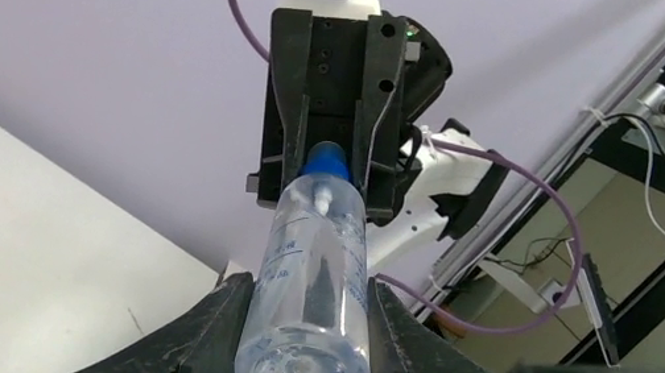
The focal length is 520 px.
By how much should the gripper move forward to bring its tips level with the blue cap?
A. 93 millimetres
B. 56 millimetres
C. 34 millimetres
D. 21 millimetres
A.
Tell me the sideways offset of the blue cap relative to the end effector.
right: 4 millimetres
